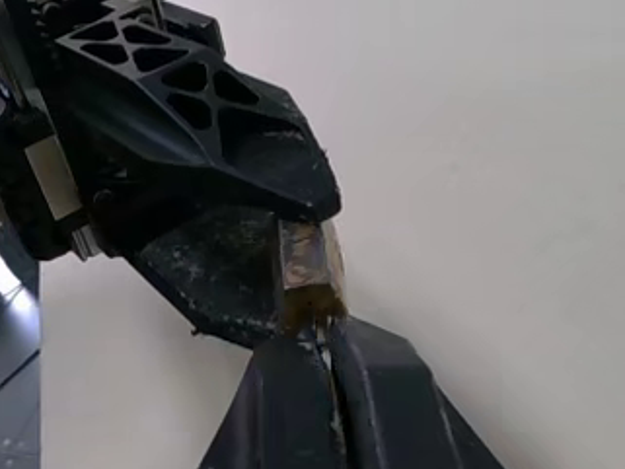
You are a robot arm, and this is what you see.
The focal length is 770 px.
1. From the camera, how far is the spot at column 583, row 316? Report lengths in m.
0.234
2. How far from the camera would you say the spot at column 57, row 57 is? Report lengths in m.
0.152
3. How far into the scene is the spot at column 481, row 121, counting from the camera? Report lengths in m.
0.329
